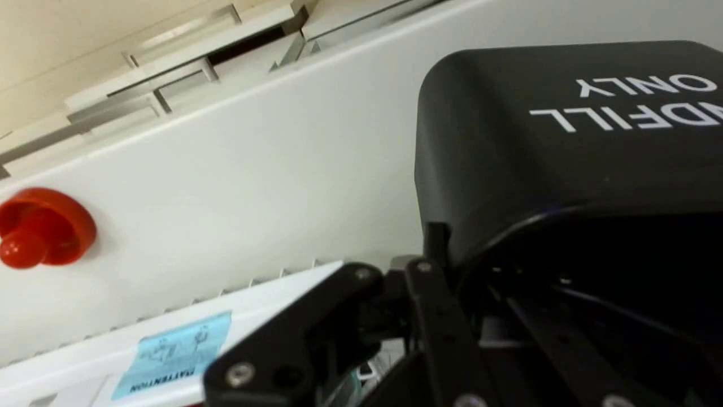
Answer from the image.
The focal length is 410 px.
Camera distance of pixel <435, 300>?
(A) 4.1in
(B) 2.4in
A
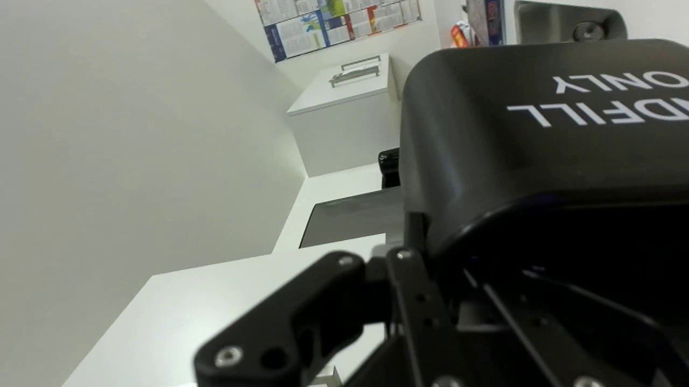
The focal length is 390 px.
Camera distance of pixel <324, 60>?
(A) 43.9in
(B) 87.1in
B
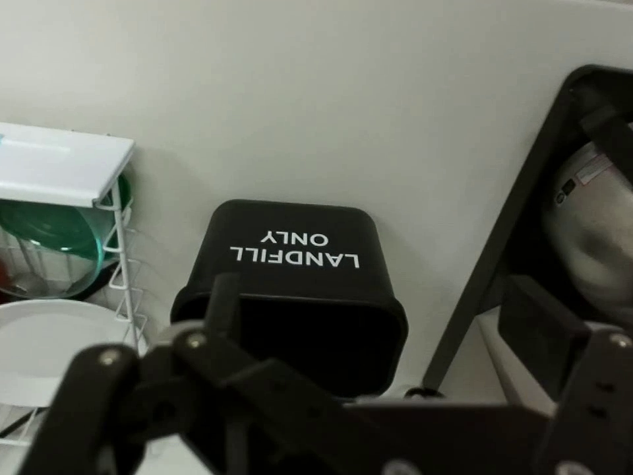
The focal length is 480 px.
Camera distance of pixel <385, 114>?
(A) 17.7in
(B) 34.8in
A
